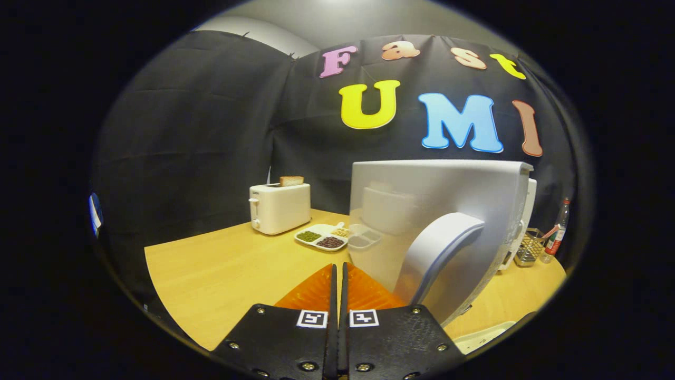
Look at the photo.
State how much farther from the camera point (292,169) is than the wooden table near (211,274). Reply in plain English.
Answer:
The distance from the camera to point (292,169) exceeds that to the wooden table near (211,274) by 64.0 cm.
State how much farther from the camera point (233,113) is than point (443,150). Reply in plain English.
Answer:
The distance from the camera to point (233,113) exceeds that to point (443,150) by 12.4 cm.
State how much farther from the camera point (307,125) is than point (384,103). Reply in plain English.
Answer:
The distance from the camera to point (307,125) exceeds that to point (384,103) by 18.8 cm.
Tell me how far into the scene point (270,106) sits, measured from the camera. Reply in plain English.
Answer:
Measured from the camera, point (270,106) is 84.4 cm away.
